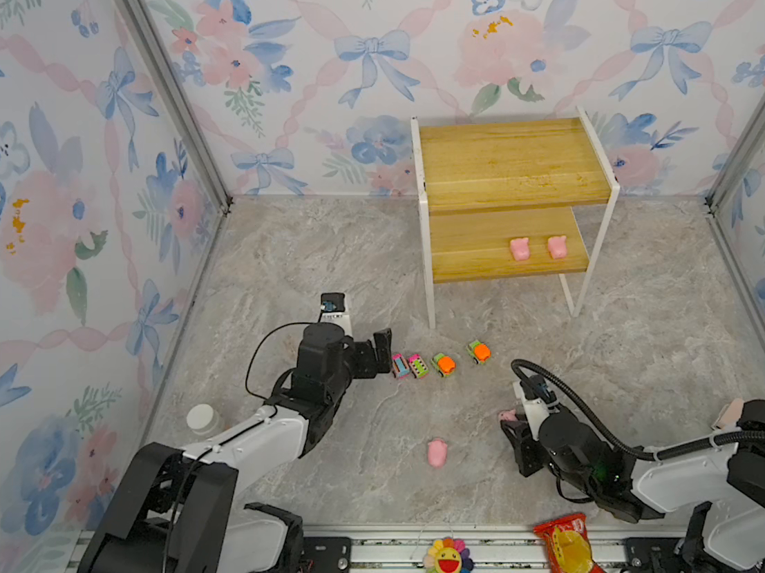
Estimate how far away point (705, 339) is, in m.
0.995
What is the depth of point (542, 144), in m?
0.844
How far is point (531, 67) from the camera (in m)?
1.009
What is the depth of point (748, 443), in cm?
50.7
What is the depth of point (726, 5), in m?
0.908
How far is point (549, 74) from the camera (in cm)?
101.0
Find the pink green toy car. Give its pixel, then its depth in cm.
(419, 368), 92.4 cm
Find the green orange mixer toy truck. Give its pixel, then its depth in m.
(443, 363), 0.931 m
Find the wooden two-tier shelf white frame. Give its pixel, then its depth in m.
(498, 196), 0.773 m
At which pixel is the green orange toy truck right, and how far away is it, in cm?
(480, 352), 94.6 cm
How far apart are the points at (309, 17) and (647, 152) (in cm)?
76.4
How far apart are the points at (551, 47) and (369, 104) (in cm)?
37.6
